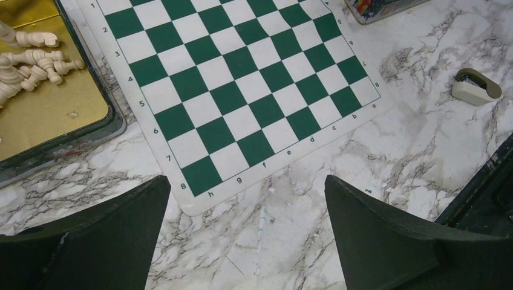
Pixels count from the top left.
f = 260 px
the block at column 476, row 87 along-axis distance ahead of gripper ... 0.24 meters
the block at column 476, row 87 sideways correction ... Right 0.34 meters
